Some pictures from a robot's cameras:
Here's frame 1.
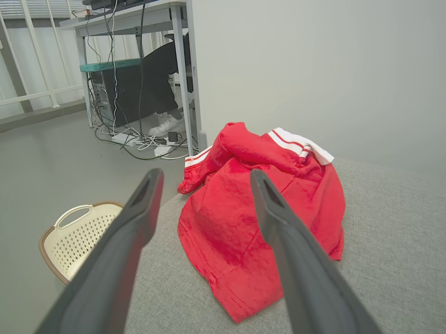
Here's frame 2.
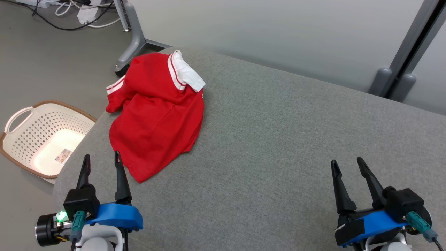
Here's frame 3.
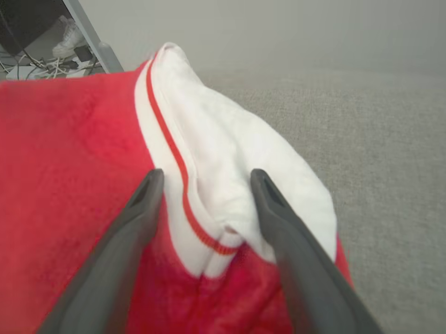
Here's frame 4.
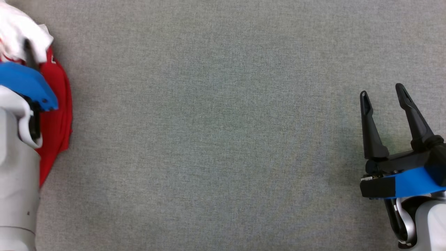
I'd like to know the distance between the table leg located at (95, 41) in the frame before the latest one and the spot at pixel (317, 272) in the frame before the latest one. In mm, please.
782mm
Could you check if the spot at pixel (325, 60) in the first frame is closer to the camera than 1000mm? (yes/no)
yes
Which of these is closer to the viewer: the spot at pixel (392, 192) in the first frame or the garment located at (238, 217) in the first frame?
the garment located at (238, 217) in the first frame
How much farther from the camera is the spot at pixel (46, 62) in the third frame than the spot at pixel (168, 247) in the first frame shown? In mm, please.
776mm
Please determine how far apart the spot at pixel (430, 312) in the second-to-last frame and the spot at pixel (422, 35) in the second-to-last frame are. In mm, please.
469mm
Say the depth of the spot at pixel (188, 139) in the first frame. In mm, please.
1163mm
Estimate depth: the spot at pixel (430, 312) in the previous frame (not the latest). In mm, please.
100mm
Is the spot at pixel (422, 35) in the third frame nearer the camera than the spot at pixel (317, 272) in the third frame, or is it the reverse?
the spot at pixel (317, 272) in the third frame
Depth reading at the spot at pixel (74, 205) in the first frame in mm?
1065mm
